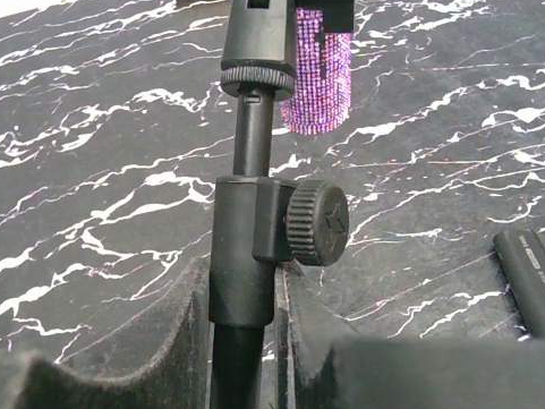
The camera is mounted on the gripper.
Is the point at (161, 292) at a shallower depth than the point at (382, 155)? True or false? true
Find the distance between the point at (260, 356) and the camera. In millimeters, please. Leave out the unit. 128
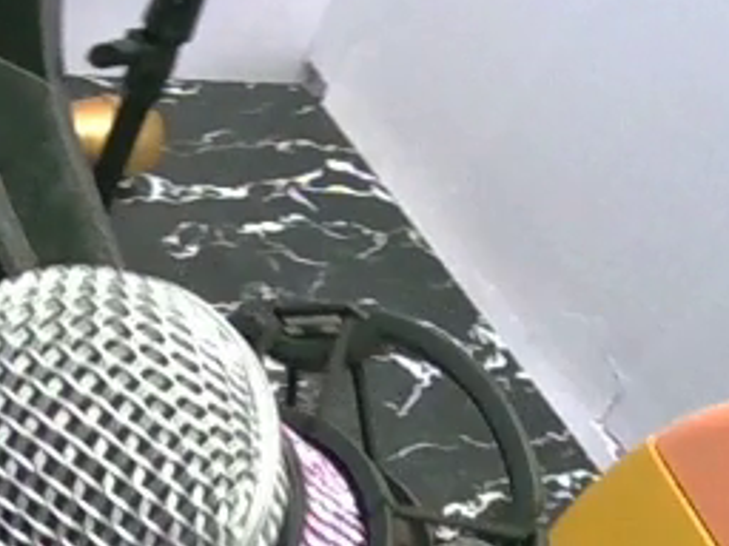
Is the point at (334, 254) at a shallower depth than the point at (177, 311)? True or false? false
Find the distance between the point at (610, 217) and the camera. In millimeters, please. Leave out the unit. 782
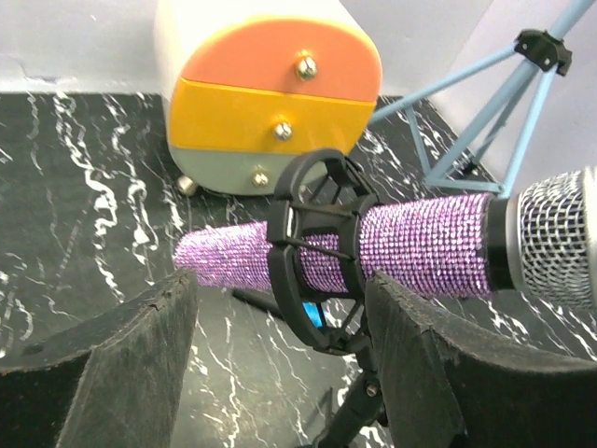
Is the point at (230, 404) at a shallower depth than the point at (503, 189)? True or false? true
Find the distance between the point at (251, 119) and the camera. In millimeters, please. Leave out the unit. 421
